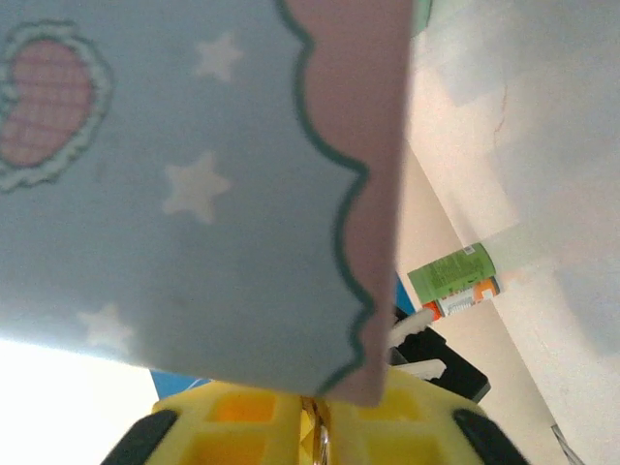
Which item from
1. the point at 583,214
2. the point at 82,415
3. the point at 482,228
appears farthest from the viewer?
the point at 82,415

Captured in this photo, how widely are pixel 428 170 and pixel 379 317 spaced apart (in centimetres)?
63.9

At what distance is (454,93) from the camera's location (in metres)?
0.325

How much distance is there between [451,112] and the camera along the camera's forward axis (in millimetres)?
360

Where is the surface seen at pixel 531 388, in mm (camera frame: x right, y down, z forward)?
(395, 277, 667)

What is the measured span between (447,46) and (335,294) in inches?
11.77

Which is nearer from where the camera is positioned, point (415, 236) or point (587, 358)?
point (587, 358)

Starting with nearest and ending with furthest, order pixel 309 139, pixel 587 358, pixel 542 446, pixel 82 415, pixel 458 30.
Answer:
pixel 309 139
pixel 458 30
pixel 587 358
pixel 542 446
pixel 82 415

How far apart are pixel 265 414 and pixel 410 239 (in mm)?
718

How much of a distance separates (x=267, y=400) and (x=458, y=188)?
0.470m

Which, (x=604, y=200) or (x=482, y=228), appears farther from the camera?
(x=482, y=228)

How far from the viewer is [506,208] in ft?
1.107

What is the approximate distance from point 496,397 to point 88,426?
0.787 metres

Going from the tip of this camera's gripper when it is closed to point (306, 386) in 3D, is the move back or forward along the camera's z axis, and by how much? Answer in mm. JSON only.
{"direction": "back", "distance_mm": 36}

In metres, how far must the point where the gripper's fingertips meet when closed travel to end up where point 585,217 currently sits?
0.197

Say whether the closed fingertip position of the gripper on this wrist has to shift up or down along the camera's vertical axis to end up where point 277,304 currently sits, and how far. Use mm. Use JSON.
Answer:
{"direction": "up", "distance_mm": 23}

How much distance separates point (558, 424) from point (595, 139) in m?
0.605

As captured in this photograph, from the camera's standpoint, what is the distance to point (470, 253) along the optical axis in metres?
0.513

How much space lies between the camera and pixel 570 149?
0.193 metres

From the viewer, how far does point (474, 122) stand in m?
0.313

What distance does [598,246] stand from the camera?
21.2 cm

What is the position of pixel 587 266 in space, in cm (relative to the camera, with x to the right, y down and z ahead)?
(17.5, 2.1, 23.6)

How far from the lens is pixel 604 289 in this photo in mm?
228

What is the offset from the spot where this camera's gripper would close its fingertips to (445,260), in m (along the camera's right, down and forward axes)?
(0.188, 0.004, 0.431)

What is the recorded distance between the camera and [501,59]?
0.717ft

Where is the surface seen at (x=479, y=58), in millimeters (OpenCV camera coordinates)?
(111, -113, 246)

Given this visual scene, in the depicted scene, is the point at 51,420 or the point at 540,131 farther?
the point at 51,420
